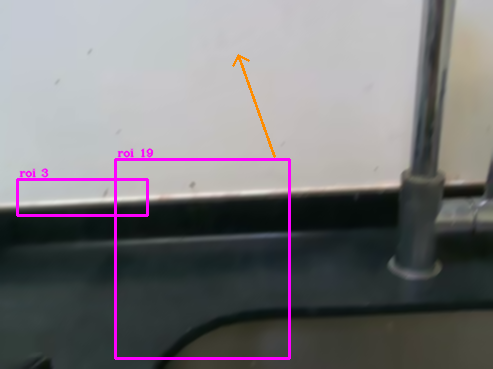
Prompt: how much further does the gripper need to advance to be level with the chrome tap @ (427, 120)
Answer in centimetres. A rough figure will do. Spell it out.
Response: twenty-nine centimetres

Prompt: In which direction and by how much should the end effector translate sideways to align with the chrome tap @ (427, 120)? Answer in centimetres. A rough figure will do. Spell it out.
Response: ten centimetres right

